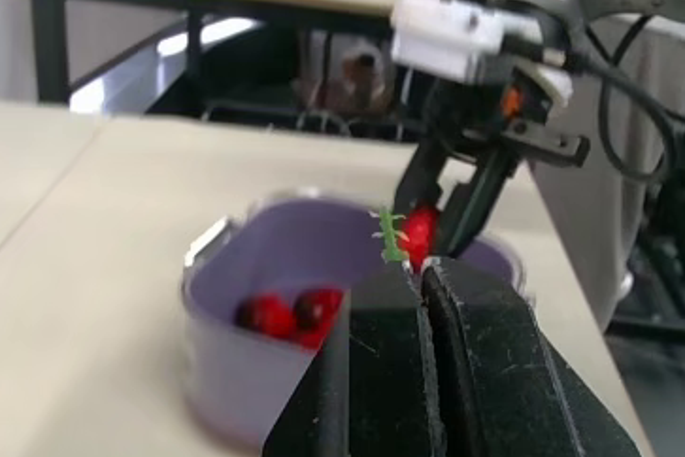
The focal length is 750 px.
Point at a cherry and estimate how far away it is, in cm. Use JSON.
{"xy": [267, 314], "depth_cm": 38.2}
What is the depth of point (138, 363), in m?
0.392
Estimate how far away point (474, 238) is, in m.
0.363
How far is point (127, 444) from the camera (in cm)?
34.3
